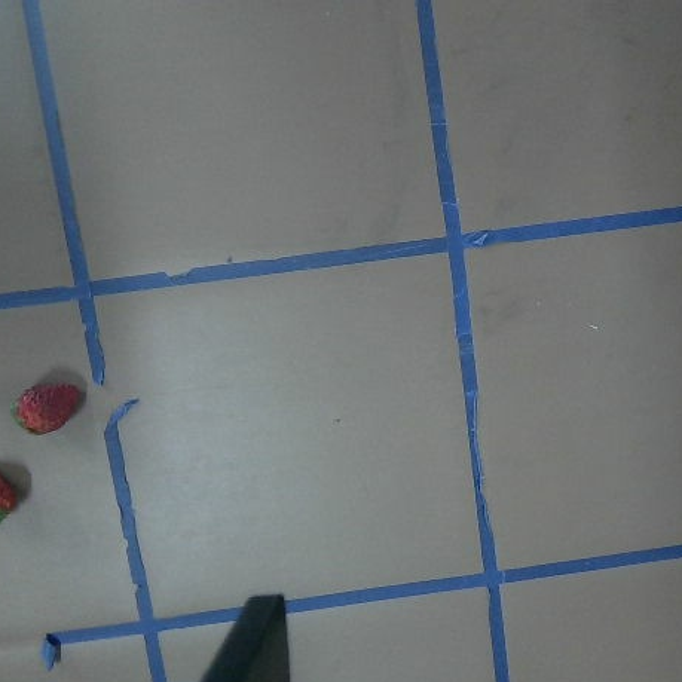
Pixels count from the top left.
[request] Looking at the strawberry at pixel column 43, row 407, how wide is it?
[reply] About 3.7 centimeters.
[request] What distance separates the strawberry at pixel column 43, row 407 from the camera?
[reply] About 43.2 centimeters.
